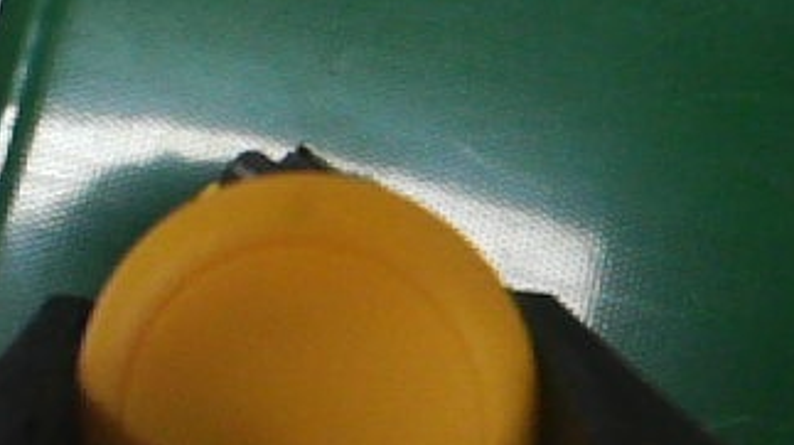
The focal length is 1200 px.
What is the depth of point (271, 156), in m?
0.173
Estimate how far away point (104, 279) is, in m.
0.170
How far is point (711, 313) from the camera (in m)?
0.171
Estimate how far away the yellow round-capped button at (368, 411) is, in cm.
10.1
